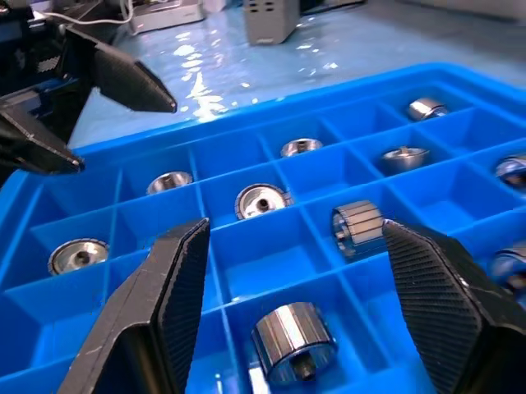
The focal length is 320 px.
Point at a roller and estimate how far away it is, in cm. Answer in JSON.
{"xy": [292, 338], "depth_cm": 12.9}
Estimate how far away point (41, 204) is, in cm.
21.2
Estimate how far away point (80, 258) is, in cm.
18.5
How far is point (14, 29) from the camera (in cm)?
15.2
